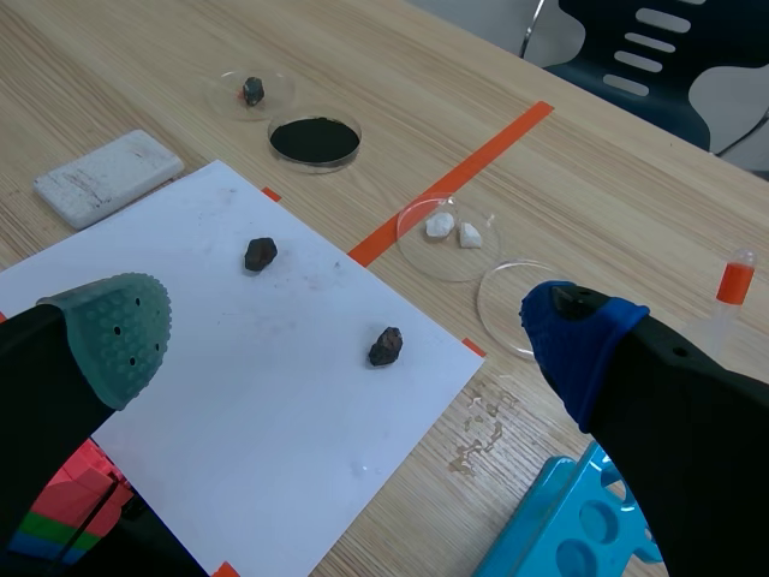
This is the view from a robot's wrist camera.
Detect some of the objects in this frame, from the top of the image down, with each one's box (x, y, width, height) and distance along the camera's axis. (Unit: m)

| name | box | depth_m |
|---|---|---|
| dark blue plastic chair | [546, 0, 223, 150] | 1.067 |
| clear glass petri dish | [203, 70, 93, 51] | 0.486 |
| dark brown rock | [243, 77, 23, 30] | 0.472 |
| clear glass petri dish | [268, 105, 95, 69] | 0.458 |
| white eraser block | [34, 130, 150, 100] | 0.375 |
| white paper sheet | [0, 162, 482, 415] | 0.316 |
| clear glass petri dish | [397, 195, 104, 86] | 0.391 |
| white stone | [427, 212, 27, 26] | 0.393 |
| white stone | [459, 222, 23, 27] | 0.393 |
| dark brown rock | [244, 238, 34, 34] | 0.355 |
| plastic tube with orange cap | [685, 249, 72, 110] | 0.259 |
| clear glass petri dish | [477, 258, 90, 101] | 0.380 |
| dark brown rock | [369, 327, 34, 40] | 0.319 |

